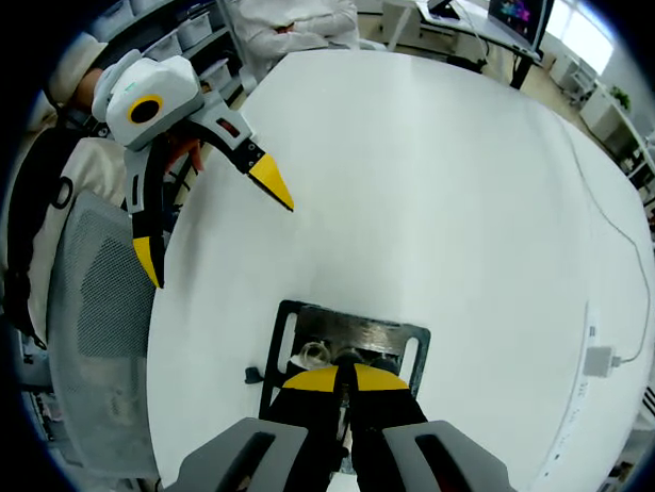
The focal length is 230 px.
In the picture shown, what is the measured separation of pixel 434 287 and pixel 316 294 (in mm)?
109

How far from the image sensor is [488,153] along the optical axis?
0.748ft

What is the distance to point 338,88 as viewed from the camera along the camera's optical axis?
0.299 meters

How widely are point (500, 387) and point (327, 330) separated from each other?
192 mm

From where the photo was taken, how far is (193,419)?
0.567 ft

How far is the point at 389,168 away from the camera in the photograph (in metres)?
0.235

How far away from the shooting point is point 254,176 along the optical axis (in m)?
0.162

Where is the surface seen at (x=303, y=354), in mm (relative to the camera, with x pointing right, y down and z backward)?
(-18, 74, -142)

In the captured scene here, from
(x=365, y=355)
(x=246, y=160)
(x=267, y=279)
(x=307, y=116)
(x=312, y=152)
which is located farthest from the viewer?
(x=307, y=116)

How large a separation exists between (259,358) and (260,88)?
16.91 inches

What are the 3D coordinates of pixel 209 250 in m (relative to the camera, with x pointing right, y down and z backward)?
(-0.136, 0.004, -0.235)

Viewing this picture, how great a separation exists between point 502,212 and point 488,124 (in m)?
0.165

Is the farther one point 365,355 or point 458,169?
point 458,169

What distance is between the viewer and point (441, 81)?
11.38 inches

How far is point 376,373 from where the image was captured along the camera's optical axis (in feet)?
0.302

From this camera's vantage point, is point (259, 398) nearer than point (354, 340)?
No

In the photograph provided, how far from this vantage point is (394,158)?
23.9 cm

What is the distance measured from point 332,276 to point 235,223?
0.126 m

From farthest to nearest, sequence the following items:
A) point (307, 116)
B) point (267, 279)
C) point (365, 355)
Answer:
point (307, 116) → point (267, 279) → point (365, 355)

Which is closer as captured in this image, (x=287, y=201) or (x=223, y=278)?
(x=287, y=201)

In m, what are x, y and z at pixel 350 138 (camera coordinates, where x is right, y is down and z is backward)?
(0.027, -0.133, -0.257)

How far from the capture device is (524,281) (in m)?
0.173

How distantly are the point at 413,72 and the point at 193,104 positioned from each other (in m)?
0.374
